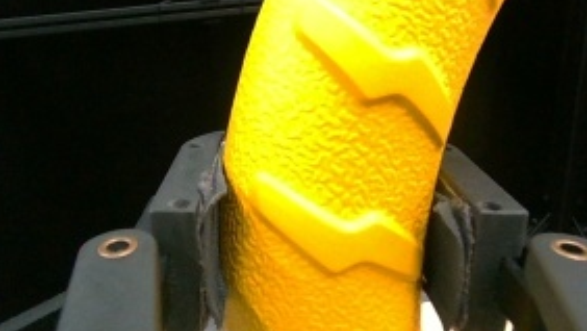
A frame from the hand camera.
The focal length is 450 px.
nearer of the spot at pixel (11, 125) and the spot at pixel (448, 304) ... the spot at pixel (448, 304)
nearer of the spot at pixel (17, 298) and the spot at pixel (111, 17) ... the spot at pixel (111, 17)
straight-line distance the spot at pixel (448, 304) to the spot at pixel (17, 298) ... 1.368 meters
depth to the spot at pixel (429, 30) ... 0.069 meters
d(the spot at pixel (111, 17), the spot at pixel (429, 30)) ... 1.047 meters
